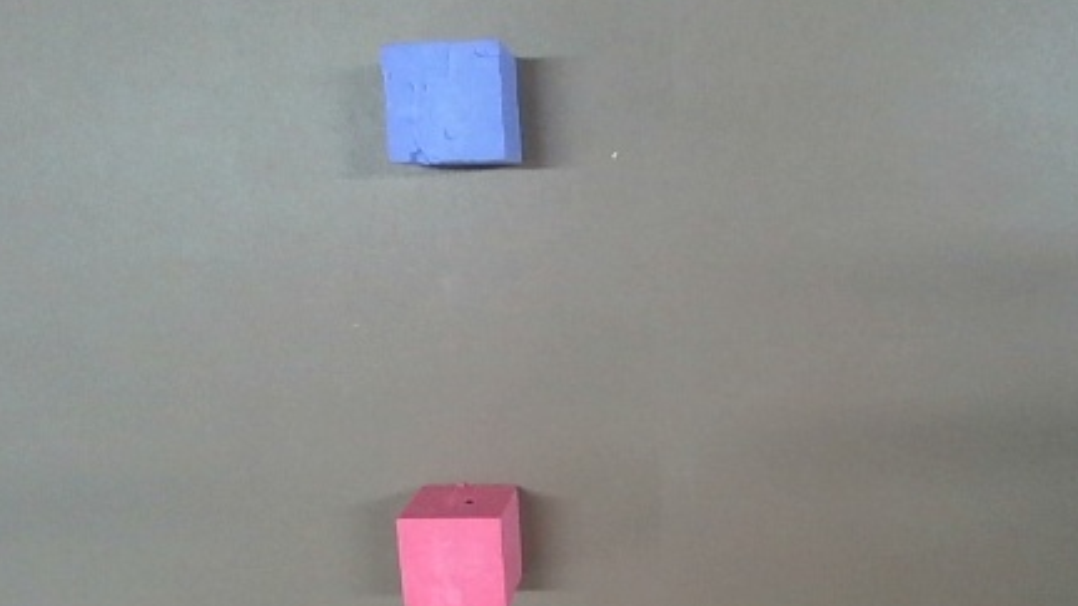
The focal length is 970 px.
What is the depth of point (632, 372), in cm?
57.8
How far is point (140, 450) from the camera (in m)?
0.60
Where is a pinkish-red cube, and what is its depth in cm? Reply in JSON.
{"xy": [457, 527], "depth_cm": 54.1}
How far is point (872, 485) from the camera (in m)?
0.59
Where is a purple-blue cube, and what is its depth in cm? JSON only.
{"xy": [450, 91], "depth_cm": 48.8}
